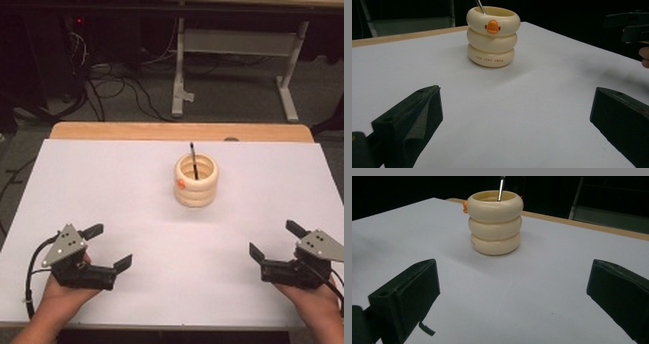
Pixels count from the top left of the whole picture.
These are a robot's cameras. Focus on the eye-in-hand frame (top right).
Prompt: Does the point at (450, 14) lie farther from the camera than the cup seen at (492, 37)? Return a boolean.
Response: True

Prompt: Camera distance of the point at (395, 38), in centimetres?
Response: 41.8cm

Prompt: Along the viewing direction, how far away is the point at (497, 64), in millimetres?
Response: 304mm

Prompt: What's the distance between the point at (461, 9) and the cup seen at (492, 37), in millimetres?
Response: 1662mm

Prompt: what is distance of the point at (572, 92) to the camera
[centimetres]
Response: 28.3cm

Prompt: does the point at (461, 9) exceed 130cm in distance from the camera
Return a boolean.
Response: True

